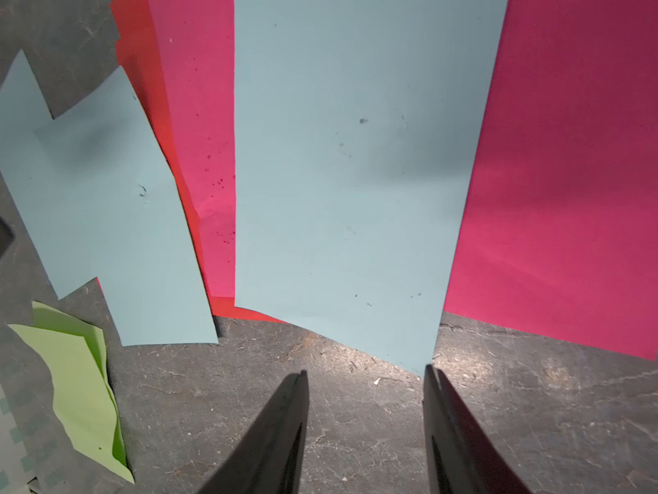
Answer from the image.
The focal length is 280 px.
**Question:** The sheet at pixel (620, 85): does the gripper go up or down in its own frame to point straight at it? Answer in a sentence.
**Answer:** In the gripper's frame, the vertical direction toward the sheet at pixel (620, 85) is up.

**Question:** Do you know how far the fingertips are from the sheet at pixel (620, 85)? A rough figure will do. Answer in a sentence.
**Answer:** I estimate 156 mm.

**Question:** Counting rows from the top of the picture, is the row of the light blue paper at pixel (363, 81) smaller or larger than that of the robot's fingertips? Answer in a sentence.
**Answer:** The row number is smaller for the light blue paper at pixel (363, 81).

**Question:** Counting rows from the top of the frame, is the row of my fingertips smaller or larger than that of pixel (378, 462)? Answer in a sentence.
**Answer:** The row number is smaller for the fingertips.

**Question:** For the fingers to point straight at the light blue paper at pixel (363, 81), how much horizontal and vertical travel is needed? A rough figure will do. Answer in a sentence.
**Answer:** Slide 0 mm to the right and 92 mm up.

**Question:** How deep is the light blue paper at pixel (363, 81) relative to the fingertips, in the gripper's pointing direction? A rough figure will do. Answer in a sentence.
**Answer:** I'd say 110 mm.

